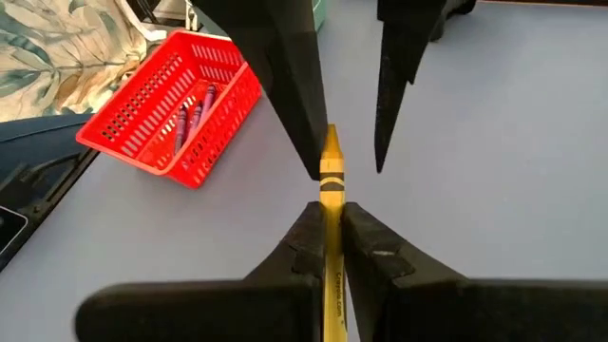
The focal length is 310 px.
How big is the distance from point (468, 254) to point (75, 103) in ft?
6.905

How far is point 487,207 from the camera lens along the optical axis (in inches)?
8.95

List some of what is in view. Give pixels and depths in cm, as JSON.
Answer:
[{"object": "red basket", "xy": [176, 115], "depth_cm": 33.8}]

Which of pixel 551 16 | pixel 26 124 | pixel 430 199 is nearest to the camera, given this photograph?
pixel 430 199

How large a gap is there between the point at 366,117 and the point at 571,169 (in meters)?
0.163

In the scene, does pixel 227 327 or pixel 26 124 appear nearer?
pixel 227 327

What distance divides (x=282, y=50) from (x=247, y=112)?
22.8 centimetres

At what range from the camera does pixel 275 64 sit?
0.309ft

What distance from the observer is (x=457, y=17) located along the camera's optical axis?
0.340 meters

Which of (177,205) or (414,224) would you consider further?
(177,205)

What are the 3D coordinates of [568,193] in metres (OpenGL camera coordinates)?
(0.193, -0.017, -0.221)

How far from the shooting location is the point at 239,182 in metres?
0.282

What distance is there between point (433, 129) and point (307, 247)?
0.236 metres

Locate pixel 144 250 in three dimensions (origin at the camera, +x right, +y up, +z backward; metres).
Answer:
(-0.135, -0.069, -0.264)

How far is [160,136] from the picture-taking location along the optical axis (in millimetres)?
325

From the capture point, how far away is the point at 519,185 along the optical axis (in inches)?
9.10

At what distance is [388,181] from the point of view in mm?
254

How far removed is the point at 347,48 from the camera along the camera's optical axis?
0.347 metres
